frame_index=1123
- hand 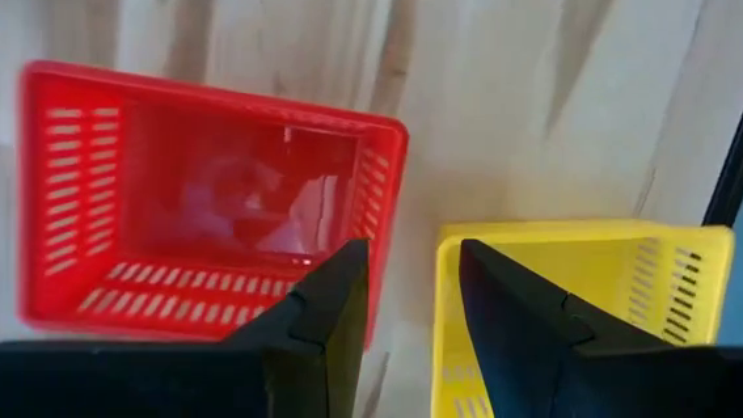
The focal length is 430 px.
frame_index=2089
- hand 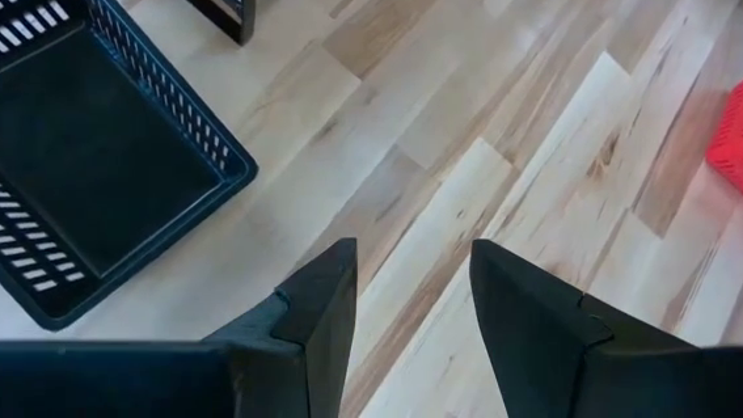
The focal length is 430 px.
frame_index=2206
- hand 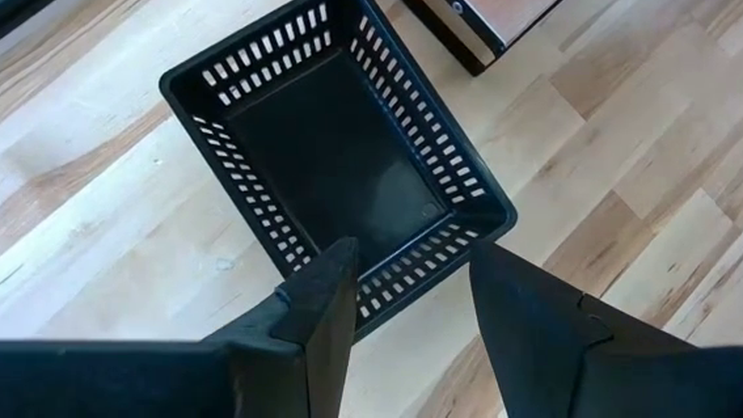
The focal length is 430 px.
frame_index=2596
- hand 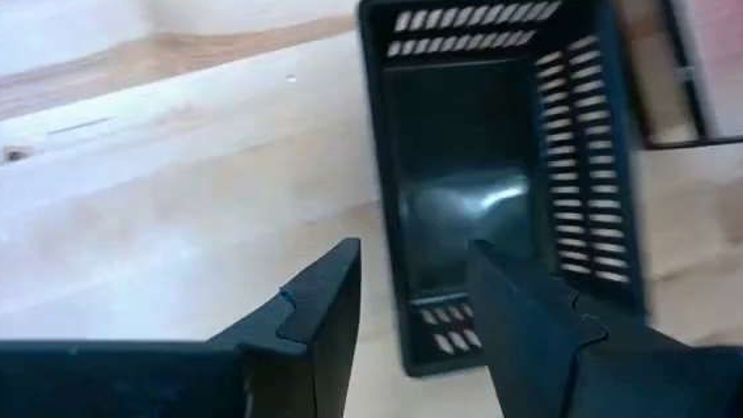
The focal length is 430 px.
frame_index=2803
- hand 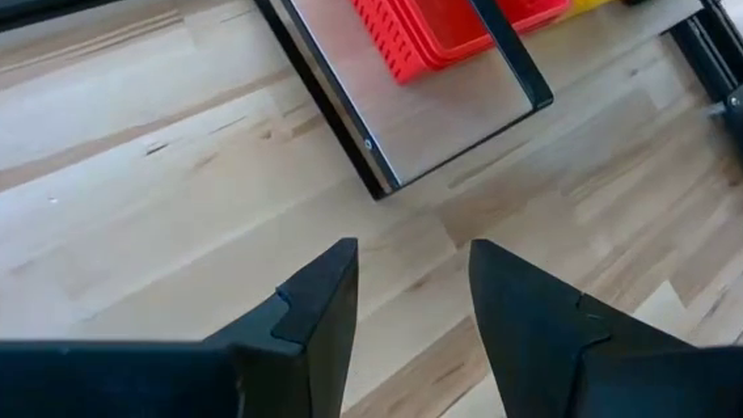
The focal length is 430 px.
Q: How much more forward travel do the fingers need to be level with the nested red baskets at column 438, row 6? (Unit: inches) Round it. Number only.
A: 8
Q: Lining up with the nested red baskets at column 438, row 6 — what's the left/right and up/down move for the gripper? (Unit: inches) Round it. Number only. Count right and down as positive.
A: [+1, -3]
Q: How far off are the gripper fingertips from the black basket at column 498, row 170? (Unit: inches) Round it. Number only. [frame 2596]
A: 5
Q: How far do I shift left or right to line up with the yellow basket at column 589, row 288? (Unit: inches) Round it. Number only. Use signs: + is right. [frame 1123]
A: +5
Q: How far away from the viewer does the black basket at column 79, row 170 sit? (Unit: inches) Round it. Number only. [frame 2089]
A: 9
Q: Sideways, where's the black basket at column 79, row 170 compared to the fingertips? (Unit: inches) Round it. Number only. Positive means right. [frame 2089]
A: -7
